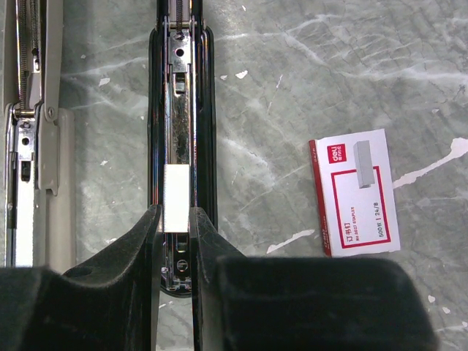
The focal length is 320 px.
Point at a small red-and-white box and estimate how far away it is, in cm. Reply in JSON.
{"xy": [349, 156], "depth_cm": 17.5}
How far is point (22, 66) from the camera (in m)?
0.169
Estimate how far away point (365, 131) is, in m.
0.186
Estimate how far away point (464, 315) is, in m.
0.185
